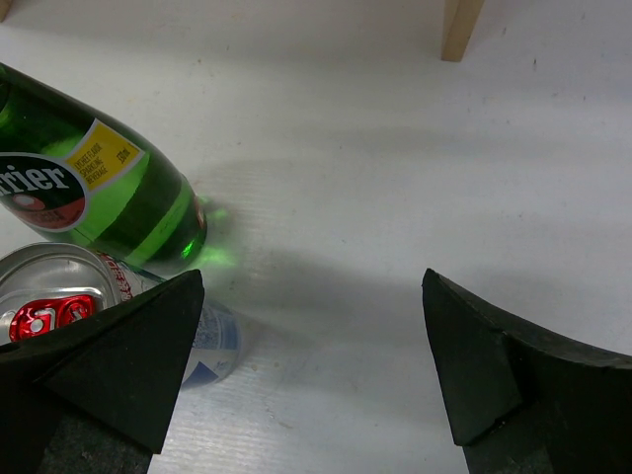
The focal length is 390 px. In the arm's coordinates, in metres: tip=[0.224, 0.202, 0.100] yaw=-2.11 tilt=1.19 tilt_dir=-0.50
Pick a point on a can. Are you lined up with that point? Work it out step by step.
Can: at (55, 285)
Going straight down, the gripper lands at: (330, 312)
Offset right in the picture ≈ -0.073 m
Offset up in the picture ≈ -0.007 m (as if seen from straight overhead; perspective puts the point's pixel above the landing spot)
Picture right, in the arm's axes = (cos(yaw), sin(yaw)) = (cos(-2.11), sin(-2.11)) = (-0.513, -0.858)
Picture up, in the arm's axes = (-sin(yaw), cos(yaw)) = (0.858, -0.513)
Move = offset right * picture right + offset up * picture up = -0.073 * (-0.513, -0.858) + (-0.007) * (0.858, -0.513) = (0.031, 0.066) m
Goal = tip + move = (0.224, 0.202) + (0.031, 0.066) = (0.255, 0.268) m
Distance to move = sqrt(0.031^2 + 0.066^2) = 0.073 m
Lined up (within 0.02 m)? 0.073 >= 0.02, so no
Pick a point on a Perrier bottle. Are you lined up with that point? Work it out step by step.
Perrier bottle: at (84, 180)
Going straight down, the gripper lands at: (330, 312)
Offset right in the picture ≈ -0.085 m
Offset up in the picture ≈ 0.037 m
Picture right, in the arm's axes = (cos(yaw), sin(yaw)) = (cos(-2.11), sin(-2.11)) = (-0.513, -0.858)
Picture up, in the arm's axes = (-sin(yaw), cos(yaw)) = (0.858, -0.513)
Move = offset right * picture right + offset up * picture up = -0.085 * (-0.513, -0.858) + 0.037 * (0.858, -0.513) = (0.075, 0.054) m
Goal = tip + move = (0.224, 0.202) + (0.075, 0.054) = (0.299, 0.256) m
Distance to move = sqrt(0.075^2 + 0.054^2) = 0.092 m
Lined up (within 0.02 m)? 0.092 >= 0.02, so no
